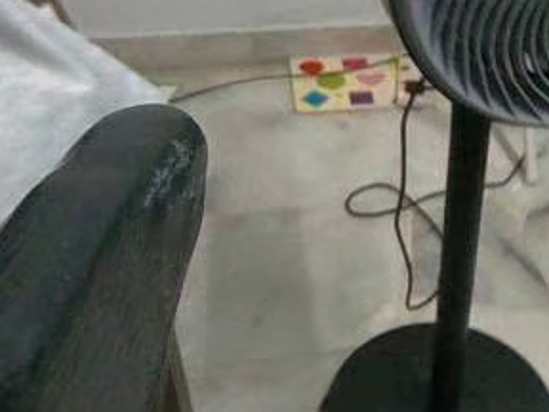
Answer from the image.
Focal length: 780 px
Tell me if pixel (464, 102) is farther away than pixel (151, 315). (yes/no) yes
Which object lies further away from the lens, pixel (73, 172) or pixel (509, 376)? Pixel (509, 376) is deeper.
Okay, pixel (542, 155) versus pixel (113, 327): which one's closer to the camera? Pixel (113, 327) is nearer the lens.
